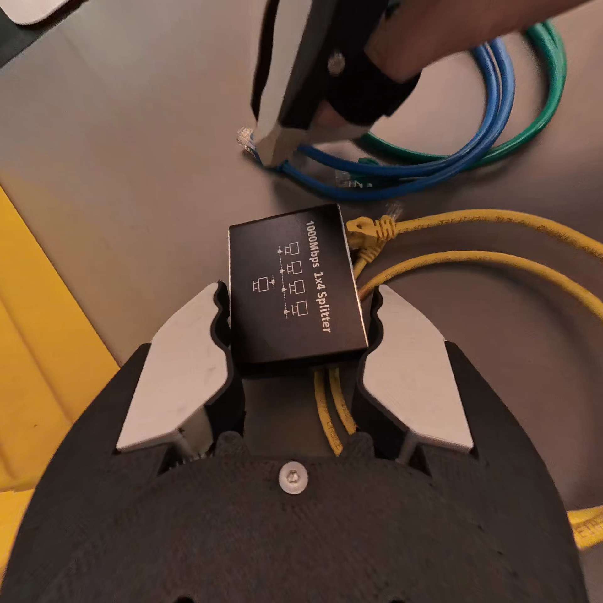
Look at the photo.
Q1. Tell which is farther away: point (127, 313) or point (451, 318).
A1. Point (127, 313)

Q2. Distance of point (294, 143) from the lens? Give it in mm.
A2. 127 millimetres

Q3. How far off is point (475, 9) from whoever took this picture? Give it in mm.
A3. 83 millimetres

Q4. Check whether point (458, 213) lies at a greater depth than point (518, 62). (yes/no)
A4. No

Q5. Roughly how far is point (475, 9) from point (451, 318) in the actual scene? Give it in mm.
A5. 124 millimetres

Q6. Taking depth into account, what's the distance between point (127, 313) and point (518, 62)? Give it in mm.
A6. 310 millimetres

Q7. What's the depth to point (406, 92)? Give it in mm.
A7. 109 millimetres

